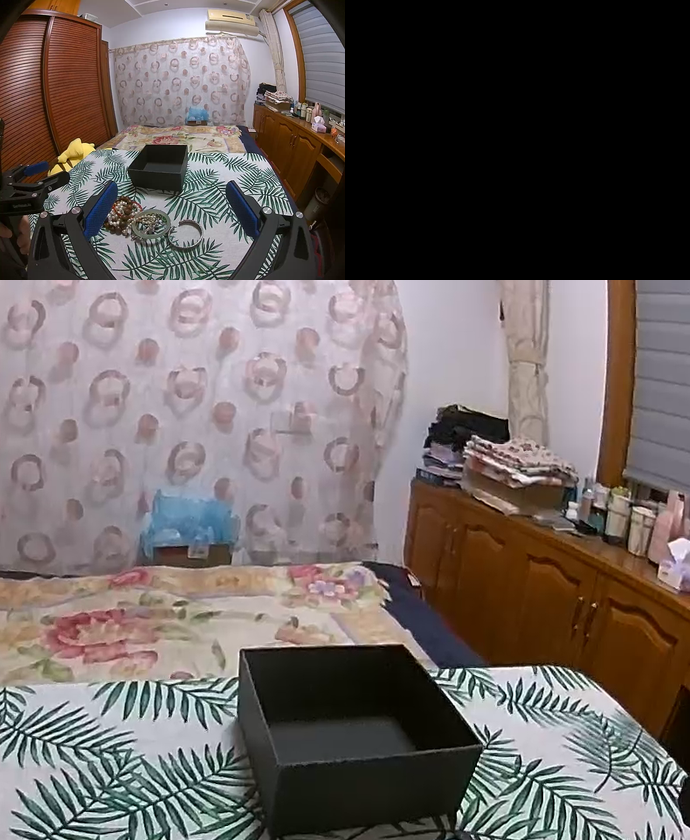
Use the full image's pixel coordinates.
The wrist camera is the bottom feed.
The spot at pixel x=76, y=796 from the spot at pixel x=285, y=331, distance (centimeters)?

approx. 210.1 centimeters

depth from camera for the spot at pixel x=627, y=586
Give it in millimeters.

approx. 1365 millimeters

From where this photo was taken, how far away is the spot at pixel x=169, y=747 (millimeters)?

approx. 337 millimeters

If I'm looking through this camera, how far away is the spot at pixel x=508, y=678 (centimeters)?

approx. 51.1 centimeters

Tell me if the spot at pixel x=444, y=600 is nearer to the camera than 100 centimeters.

no

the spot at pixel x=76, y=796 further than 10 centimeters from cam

yes

